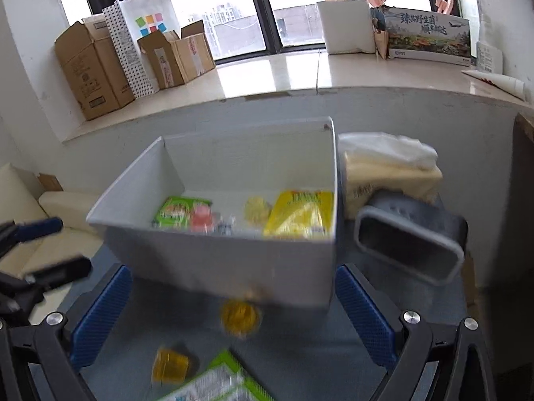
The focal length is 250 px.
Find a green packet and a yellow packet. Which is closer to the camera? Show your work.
Green packet: at (223, 397), depth ≈ 16.8 cm
Yellow packet: at (298, 214), depth ≈ 31.2 cm
Comparison: 16.8 < 31.2
Closer: green packet
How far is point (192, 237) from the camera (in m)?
0.205
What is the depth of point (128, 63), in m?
0.734
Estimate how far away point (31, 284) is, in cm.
10.6
